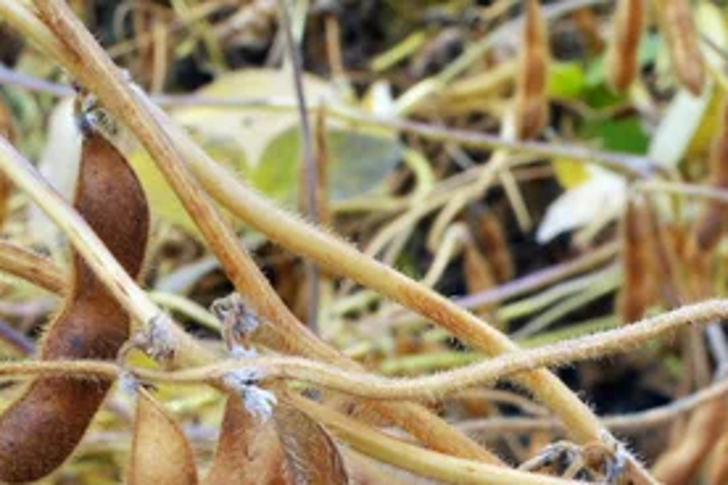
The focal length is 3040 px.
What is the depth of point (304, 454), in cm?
36.9
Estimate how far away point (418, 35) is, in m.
0.698
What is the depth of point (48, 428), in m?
0.380
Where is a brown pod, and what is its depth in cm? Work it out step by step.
Position in the image: (77, 325)
Opposite edges: (27, 483), (127, 162)
Span in the image = sqrt((127 - 27)^2 + (483 - 162)^2) = 336 px
Actual span: about 4.3 cm
Depth = focal length * actual span / span in the image = 3040 * 4.3 / 336 = 38.9 cm
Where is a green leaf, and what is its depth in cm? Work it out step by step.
Position in the image: (341, 172)
Opposite edges: (251, 177), (402, 156)
Span in the image = sqrt((402 - 251)^2 + (177 - 156)^2) = 152 px
Actual span: about 3.1 cm
Depth = focal length * actual span / span in the image = 3040 * 3.1 / 152 = 62.0 cm
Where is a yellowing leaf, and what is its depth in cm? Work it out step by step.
Position in the image: (254, 117)
Opposite edges: (180, 122), (336, 88)
Span in the image = sqrt((336 - 180)^2 + (122 - 88)^2) = 160 px
Actual span: about 3.3 cm
Depth = focal length * actual span / span in the image = 3040 * 3.3 / 160 = 62.7 cm
